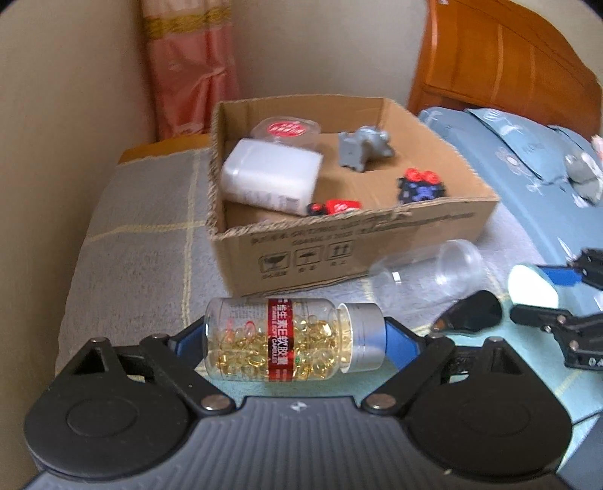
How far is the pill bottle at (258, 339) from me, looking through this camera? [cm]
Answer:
Looks like 11.6 centimeters.
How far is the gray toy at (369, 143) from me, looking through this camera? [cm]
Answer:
Looks like 29.9 centimeters.
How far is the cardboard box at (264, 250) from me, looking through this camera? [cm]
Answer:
Looks like 17.9 centimeters.
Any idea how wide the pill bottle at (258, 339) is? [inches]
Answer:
Around 1.5 inches, I'd say.
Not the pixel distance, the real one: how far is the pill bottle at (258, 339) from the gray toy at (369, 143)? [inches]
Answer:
I get 10.4 inches.
